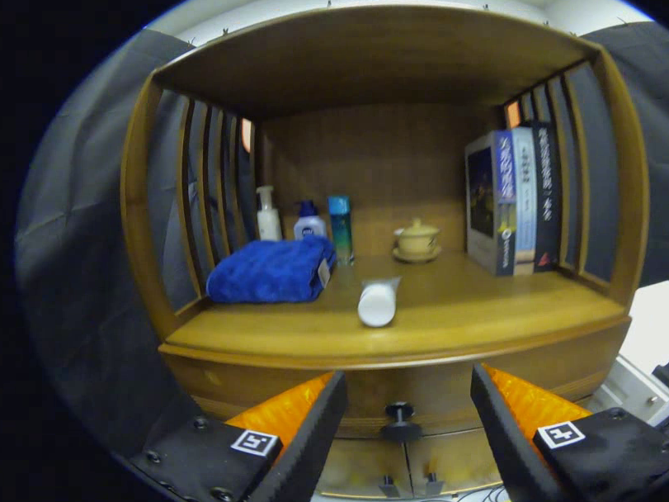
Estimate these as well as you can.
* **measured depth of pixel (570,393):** 6.7 in
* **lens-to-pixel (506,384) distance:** 3.8 in
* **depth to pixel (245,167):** 20.2 in
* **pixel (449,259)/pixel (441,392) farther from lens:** pixel (449,259)
